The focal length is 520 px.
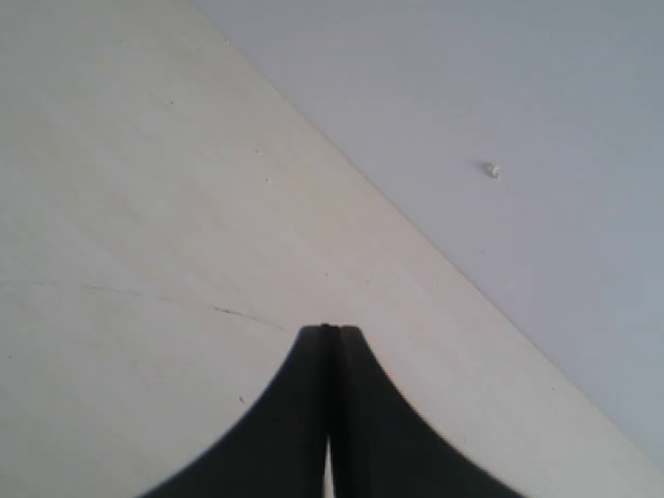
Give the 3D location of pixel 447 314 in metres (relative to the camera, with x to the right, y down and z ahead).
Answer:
(0.132, 0.075, 0.597)

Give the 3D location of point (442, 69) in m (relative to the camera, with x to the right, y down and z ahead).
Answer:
(0.123, -0.200, 0.570)

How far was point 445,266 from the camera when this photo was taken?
2.232 ft

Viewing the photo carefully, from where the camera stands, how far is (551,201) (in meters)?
0.618

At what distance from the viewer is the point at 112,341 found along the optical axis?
29.4 centimetres

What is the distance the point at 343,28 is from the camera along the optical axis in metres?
0.578

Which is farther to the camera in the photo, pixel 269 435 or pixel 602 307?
pixel 602 307

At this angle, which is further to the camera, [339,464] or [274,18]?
[274,18]

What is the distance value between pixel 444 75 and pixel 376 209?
17.5 centimetres

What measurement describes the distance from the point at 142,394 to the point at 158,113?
0.844 ft

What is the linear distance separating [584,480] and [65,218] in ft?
1.901

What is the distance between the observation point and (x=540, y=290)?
693mm

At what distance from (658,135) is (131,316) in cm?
53.7

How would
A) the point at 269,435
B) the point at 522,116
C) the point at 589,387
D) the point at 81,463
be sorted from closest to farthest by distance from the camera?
1. the point at 269,435
2. the point at 81,463
3. the point at 522,116
4. the point at 589,387

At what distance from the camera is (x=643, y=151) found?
1.822 ft

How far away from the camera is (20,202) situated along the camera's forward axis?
305 millimetres

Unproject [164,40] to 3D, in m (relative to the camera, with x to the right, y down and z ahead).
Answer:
(-0.173, -0.216, 0.529)

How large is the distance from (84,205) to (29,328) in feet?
0.316

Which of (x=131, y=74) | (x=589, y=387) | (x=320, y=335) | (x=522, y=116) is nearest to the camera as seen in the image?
(x=320, y=335)

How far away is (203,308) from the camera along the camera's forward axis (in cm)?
35.2

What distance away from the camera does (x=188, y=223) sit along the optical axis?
39.1 cm

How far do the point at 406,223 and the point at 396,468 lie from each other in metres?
0.617

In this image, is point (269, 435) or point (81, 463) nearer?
point (269, 435)
